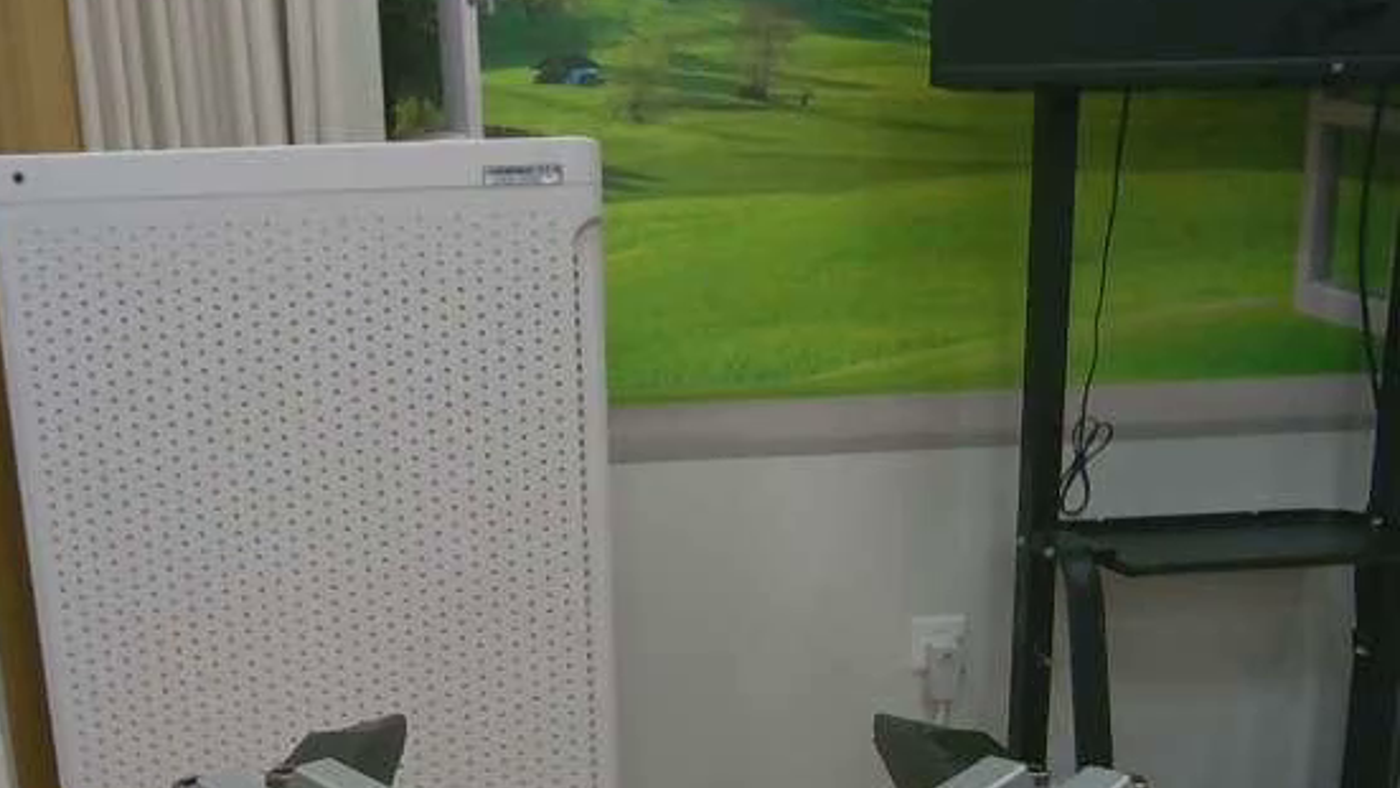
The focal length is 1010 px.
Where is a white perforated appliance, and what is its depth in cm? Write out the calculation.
Pixel: (308, 369)
Opposite edges: (41, 631), (605, 612)
Size in pixels = √((605 − 41)² + (631 − 612)²) = 564 px
True size ≈ 53.7 cm
Depth = focal length × true size ÷ size in pixels = 1010 × 53.7 ÷ 564 = 96.2 cm
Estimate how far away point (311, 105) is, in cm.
121.7
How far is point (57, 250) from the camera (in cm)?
88.8
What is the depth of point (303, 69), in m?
1.212
